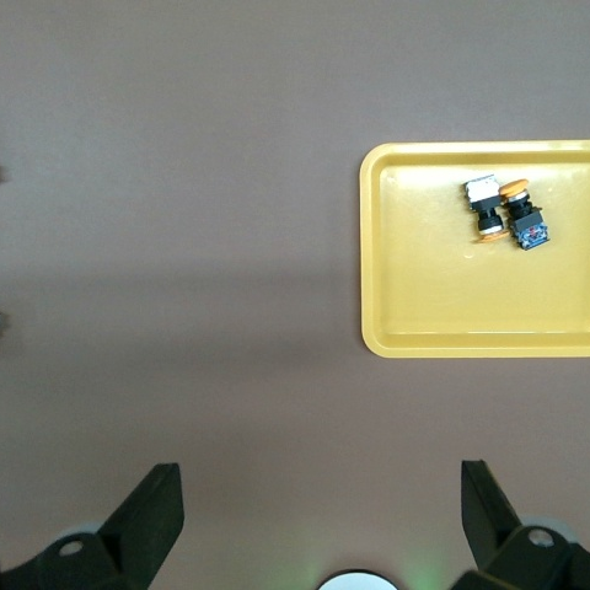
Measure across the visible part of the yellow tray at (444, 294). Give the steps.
Actual span ≈ 26.1 cm
Opposite edges: (500, 142), (503, 355)
Span in pixels = sqrt((503 - 500)^2 + (355 - 142)^2) = 213 px
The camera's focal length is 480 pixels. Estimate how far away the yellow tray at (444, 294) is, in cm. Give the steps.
Depth = focal length * actual span / span in pixels = 480 * 26.1 / 213 = 58.8 cm
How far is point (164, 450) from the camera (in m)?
0.68
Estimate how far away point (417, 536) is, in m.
0.69
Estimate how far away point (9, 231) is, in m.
0.62
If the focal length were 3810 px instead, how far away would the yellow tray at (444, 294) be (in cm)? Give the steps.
Depth = focal length * actual span / span in pixels = 3810 * 26.1 / 213 = 466.9 cm
